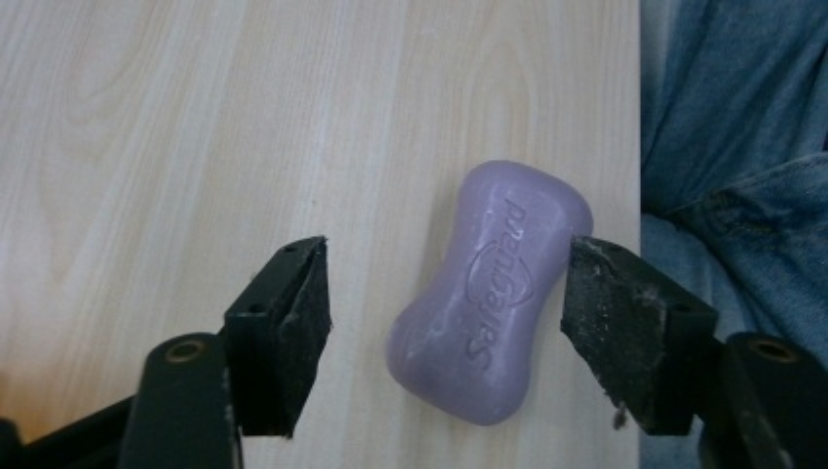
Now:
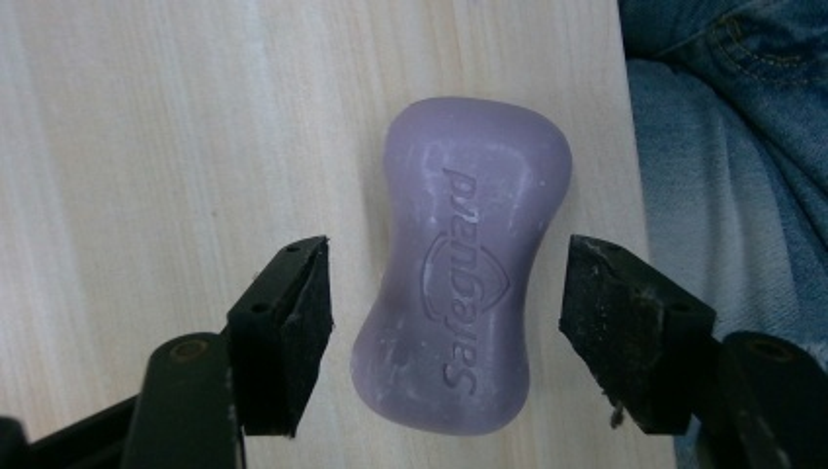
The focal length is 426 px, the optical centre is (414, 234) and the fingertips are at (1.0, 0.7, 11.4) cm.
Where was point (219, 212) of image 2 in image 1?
[318, 201]
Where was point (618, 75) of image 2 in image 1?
[634, 189]
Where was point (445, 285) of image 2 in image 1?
[486, 278]
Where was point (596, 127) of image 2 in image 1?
[613, 221]
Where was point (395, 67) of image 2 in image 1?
[479, 142]
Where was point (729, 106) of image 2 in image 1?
[716, 259]
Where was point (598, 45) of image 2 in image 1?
[623, 168]
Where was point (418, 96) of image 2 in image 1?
[494, 159]
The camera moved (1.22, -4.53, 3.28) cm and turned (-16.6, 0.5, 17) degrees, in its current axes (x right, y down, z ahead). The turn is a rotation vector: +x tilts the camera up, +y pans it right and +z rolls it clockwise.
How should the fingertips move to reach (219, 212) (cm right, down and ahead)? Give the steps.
Match in image 1: (318, 201)
Lens distortion: small
Corrected for the turn = (318, 201) rotated by (16.6, -0.5, -17) degrees = (284, 105)
Shift in y = 105 - 212 = -107 px
Pixels from centre = 105 - 234 = -129 px
Depth = (focal length * move down - pixels from centre * move ahead) / shift = (426 * (-4.53) - (-129) * 3.28) / (-107) = (-1929.78 - (-423.12)) / (-107) = -1506.66 / (-107) = 14.1 cm
Right of the camera = (x - centre x) * depth / focal length = (219 - 414) * 14.1 / 426 = -6.5 cm
Down from the camera = (y - centre y) * depth / focal length = (212 - 234) * 14.1 / 426 = -0.7 cm
Offset = (right, down, depth) - fingertips = (-6.5, -0.7, 14.1) - (1.0, 0.7, 11.4) = (-7.5, -1.4, 2.7) cm
Between the fingers? no
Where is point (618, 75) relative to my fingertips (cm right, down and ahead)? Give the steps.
Match in image 1: (634, 189)
Lens distortion: small
Corrected for the turn = (634, 189) rotated by (16.6, -0.5, -17) degrees = (607, -12)
Shift in y = -12 - 75 = -87 px
Pixels from centre = -12 - 234 = -246 px
Depth = (focal length * move down - pixels from centre * move ahead) / shift = (426 * (-4.53) - (-246) * 3.28) / (-87) = (-1929.78 - (-806.88)) / (-87) = -1122.9 / (-87) = 12.9 cm
Right of the camera = (x - centre x) * depth / focal length = (618 - 414) * 12.9 / 426 = 6.2 cm
Down from the camera = (y - centre y) * depth / focal length = (75 - 234) * 12.9 / 426 = -4.8 cm
Offset = (right, down, depth) - fingertips = (6.2, -4.8, 12.9) - (1.0, 0.7, 11.4) = (5.2, -5.5, 1.5) cm
Between the fingers? no
